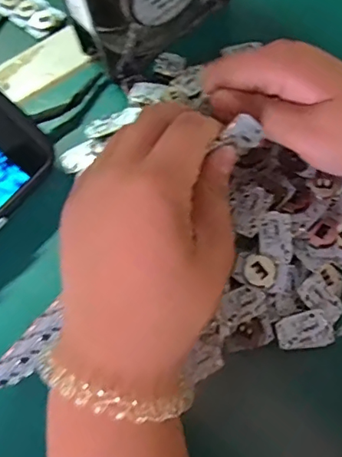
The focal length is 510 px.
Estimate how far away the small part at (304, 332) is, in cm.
28.8
